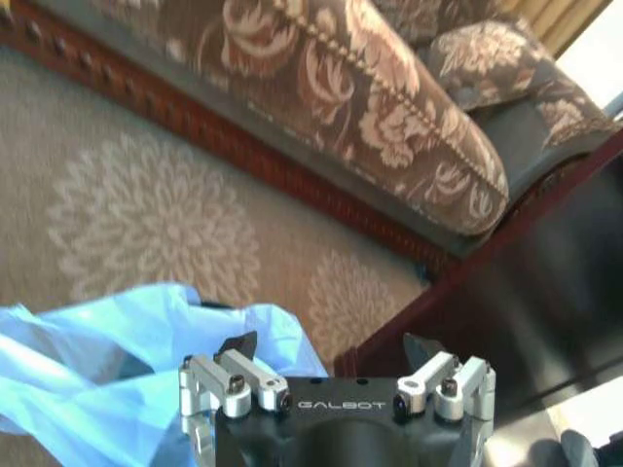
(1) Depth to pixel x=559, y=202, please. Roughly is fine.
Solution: Roughly 52 cm.
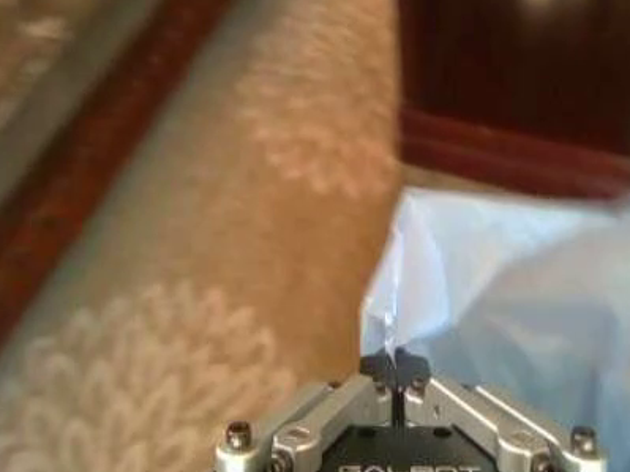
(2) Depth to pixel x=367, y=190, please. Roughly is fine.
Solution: Roughly 71 cm.
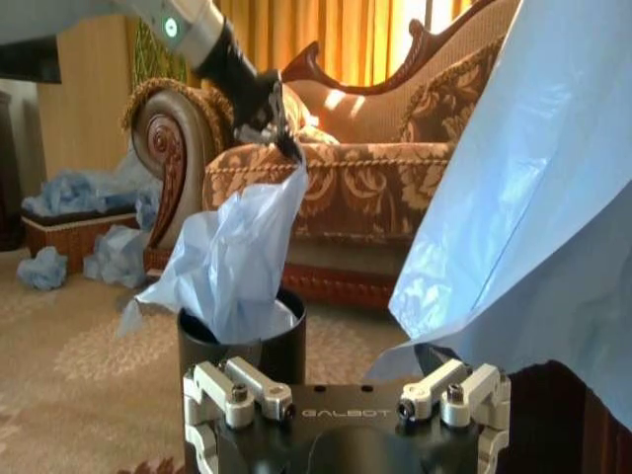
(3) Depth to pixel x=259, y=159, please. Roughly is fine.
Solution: Roughly 103 cm.
